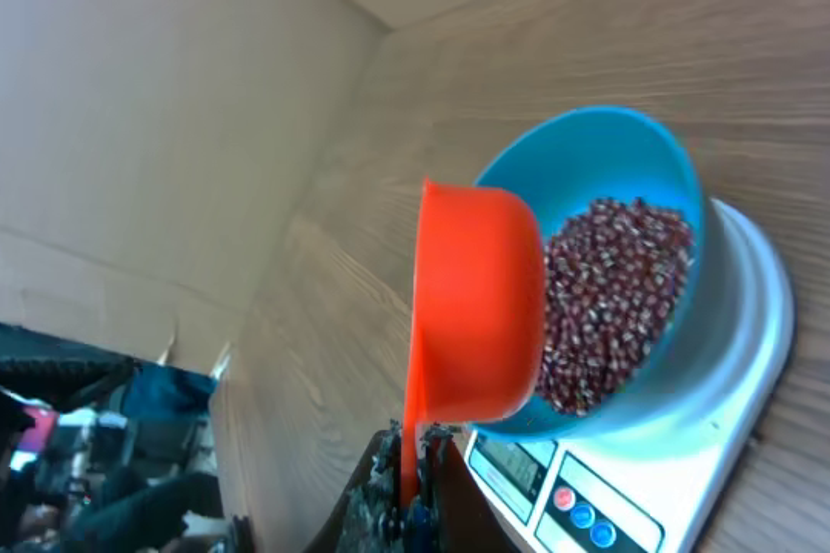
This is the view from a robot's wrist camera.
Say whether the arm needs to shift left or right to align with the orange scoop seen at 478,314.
Right.
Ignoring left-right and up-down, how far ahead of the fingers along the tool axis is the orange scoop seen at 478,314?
Approximately 1.9 cm.
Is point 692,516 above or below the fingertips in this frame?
Below.
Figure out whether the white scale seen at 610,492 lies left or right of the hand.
Right.
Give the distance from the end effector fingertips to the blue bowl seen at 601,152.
Approximately 22.0 cm.
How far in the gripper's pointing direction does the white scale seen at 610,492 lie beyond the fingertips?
Approximately 11.5 cm.
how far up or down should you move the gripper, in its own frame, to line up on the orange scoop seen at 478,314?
Up: 2.0 cm.
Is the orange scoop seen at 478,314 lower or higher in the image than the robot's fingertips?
Higher.
